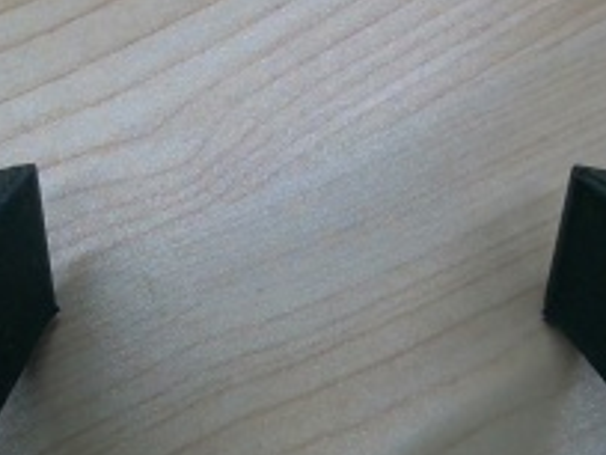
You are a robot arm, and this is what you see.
Distance of the surface at 132,379 from the lens? (Unit: m) Number only.
0.113
The surface at 583,188 vs the surface at 438,179, which is nearer the lens?
surface at 583,188
Is it more than 0.067 m from the camera to the surface at 289,179?
Yes
